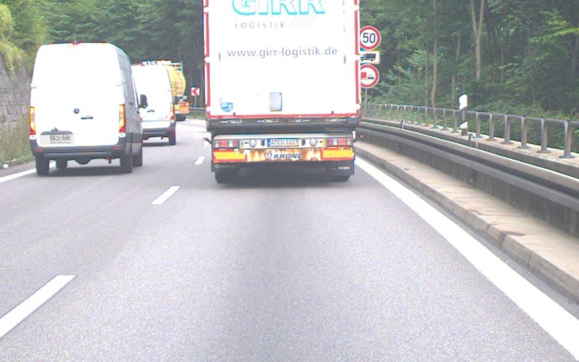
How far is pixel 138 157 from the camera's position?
40.6m

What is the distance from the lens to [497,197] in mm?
26830

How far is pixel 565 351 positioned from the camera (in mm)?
12036

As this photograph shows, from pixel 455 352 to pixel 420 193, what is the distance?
18732 millimetres

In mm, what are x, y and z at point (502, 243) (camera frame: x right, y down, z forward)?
(2194, 643, 20862)

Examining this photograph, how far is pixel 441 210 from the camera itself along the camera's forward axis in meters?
26.6

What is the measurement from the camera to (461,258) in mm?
18985

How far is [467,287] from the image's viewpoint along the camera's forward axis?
1626 centimetres

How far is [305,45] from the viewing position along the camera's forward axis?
32294 mm

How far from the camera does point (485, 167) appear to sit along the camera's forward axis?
104 ft

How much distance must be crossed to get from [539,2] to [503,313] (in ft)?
161

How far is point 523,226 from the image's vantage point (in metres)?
21.5

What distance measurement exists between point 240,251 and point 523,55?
48264 mm

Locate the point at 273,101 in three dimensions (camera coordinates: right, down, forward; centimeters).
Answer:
(-26, -126, 3234)

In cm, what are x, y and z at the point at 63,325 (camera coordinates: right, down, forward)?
(-149, 95, 1340)

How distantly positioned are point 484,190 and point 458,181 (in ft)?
10.4

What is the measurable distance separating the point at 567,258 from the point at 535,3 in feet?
172
